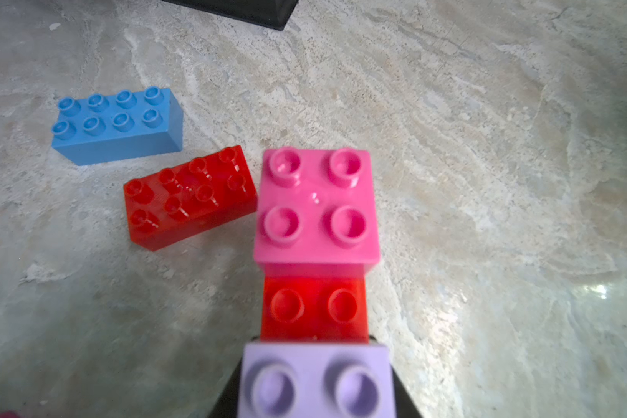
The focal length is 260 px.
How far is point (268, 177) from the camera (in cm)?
7.0
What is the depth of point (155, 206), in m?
0.129
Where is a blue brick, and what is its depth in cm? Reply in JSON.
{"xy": [124, 125], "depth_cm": 14.2}
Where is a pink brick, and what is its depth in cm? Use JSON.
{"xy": [329, 181], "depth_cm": 7.0}
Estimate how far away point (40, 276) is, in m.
0.133
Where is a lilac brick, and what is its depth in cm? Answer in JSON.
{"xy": [306, 384], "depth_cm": 5.2}
